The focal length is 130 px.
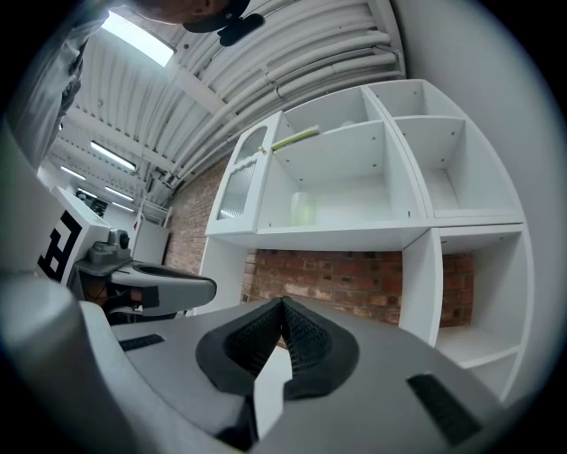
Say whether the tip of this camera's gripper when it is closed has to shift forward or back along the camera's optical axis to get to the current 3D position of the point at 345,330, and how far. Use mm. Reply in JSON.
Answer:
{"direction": "back", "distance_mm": 48}

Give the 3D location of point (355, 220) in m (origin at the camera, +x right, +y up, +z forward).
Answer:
(0.272, 0.028, 0.471)

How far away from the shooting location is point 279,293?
0.617 meters

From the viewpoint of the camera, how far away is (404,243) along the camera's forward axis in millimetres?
277

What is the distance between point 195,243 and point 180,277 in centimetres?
147.4

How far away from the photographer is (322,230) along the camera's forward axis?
276 mm

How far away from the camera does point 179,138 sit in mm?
1687

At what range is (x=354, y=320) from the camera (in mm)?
68

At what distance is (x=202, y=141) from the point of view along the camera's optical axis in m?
1.560

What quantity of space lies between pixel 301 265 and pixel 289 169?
0.429 m

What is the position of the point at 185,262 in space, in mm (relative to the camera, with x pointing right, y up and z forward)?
(-1129, -404, 1313)

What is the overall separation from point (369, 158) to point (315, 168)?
211mm

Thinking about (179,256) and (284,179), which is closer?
(284,179)

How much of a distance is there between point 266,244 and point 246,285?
372 mm

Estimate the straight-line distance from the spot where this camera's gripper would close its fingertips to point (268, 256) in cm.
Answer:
62.2

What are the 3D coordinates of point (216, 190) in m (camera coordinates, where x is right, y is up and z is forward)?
(-0.757, 0.423, 1.387)

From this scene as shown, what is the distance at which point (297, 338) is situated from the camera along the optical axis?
0.268ft

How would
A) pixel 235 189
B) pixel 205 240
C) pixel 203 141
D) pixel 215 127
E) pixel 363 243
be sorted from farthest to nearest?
pixel 203 141 > pixel 215 127 > pixel 205 240 > pixel 235 189 > pixel 363 243

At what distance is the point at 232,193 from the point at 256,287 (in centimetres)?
50.9

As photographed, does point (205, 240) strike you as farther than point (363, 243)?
Yes

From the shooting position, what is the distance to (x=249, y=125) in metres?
1.230

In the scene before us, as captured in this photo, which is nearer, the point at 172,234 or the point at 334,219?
the point at 334,219

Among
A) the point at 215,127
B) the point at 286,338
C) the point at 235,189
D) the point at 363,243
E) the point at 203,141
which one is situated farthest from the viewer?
the point at 203,141

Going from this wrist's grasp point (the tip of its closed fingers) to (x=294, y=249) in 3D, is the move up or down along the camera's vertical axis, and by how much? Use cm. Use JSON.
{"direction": "down", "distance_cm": 4.5}

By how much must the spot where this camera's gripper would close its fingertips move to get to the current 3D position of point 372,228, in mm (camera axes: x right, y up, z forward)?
(171, 52, 115)

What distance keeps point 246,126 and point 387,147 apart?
1.481m

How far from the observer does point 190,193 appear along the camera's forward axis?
6.503 feet
